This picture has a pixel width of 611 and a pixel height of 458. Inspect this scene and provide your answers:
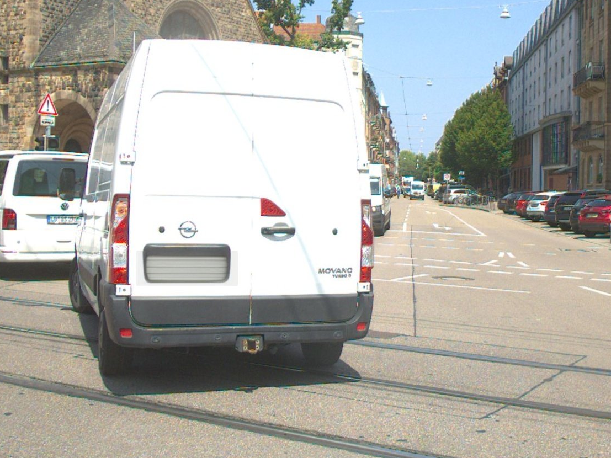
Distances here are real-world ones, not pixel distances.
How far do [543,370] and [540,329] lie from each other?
2.45 metres

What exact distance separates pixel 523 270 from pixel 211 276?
13026 mm

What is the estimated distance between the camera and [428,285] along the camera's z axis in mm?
14597

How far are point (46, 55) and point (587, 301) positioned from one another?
37189 millimetres

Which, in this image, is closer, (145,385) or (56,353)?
(145,385)

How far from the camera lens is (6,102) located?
45420 mm

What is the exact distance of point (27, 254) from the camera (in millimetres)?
13705

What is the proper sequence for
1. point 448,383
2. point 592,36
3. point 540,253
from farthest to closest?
point 592,36 > point 540,253 > point 448,383

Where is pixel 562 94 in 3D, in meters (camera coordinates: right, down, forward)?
(22.12, -11.06, 75.53)

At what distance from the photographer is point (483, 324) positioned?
10.1 metres

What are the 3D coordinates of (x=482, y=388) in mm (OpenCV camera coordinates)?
(1371, 1180, 6926)

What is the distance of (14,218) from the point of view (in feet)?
44.4

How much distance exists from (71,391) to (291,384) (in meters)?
1.63

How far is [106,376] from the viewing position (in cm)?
677

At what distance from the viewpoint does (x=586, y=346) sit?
28.9 ft

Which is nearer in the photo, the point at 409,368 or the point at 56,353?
the point at 409,368

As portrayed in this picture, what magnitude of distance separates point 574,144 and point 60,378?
5928cm

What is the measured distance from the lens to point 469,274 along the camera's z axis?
1691cm

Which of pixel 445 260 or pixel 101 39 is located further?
pixel 101 39

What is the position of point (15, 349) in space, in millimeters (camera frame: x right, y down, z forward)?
(-2645, 1041, 8350)

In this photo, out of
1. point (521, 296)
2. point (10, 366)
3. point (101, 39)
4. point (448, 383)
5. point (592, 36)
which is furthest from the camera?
point (592, 36)

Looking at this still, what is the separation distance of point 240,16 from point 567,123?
2852cm

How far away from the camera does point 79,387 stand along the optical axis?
682 centimetres
